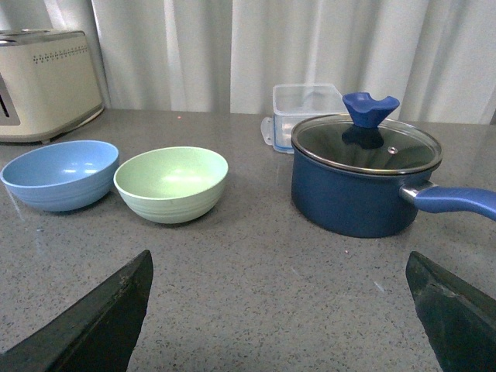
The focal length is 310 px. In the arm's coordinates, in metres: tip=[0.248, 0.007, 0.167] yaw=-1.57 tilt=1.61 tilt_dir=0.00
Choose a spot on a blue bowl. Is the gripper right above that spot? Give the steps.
Blue bowl: pixel (50, 174)
Where the gripper would land: below the image
Gap right in the image ≈ -0.282 m
Gap up in the image ≈ 0.300 m
Image right, in the arm's axes = (cos(yaw), sin(yaw)) = (cos(-1.57), sin(-1.57)) = (0.001, -1.000)
Image up, in the arm's axes = (-sin(yaw), cos(yaw)) = (1.000, 0.001)
Move = gap right · image right + gap up · image up = -0.282 · (0.001, -1.000) + 0.300 · (1.000, 0.001) = (0.300, 0.282) m
New position = tip + move = (0.248, 0.007) + (0.300, 0.282) = (0.548, 0.289) m
Distance to move = √(0.300² + 0.282²) = 0.412 m
Lined up (within 0.02 m)? 0.412 ≥ 0.02, so no
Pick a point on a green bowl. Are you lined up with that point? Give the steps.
Green bowl: pixel (171, 185)
Where the gripper would land: below the image
Gap right in the image ≈ -0.116 m
Gap up in the image ≈ 0.292 m
Image right, in the arm's axes = (cos(yaw), sin(yaw)) = (cos(-1.57), sin(-1.57)) = (0.001, -1.000)
Image up, in the arm's axes = (-sin(yaw), cos(yaw)) = (1.000, 0.001)
Move = gap right · image right + gap up · image up = -0.116 · (0.001, -1.000) + 0.292 · (1.000, 0.001) = (0.292, 0.116) m
New position = tip + move = (0.248, 0.007) + (0.292, 0.116) = (0.540, 0.123) m
Distance to move = √(0.292² + 0.116²) = 0.314 m
Lined up (within 0.02 m)? 0.314 ≥ 0.02, so no
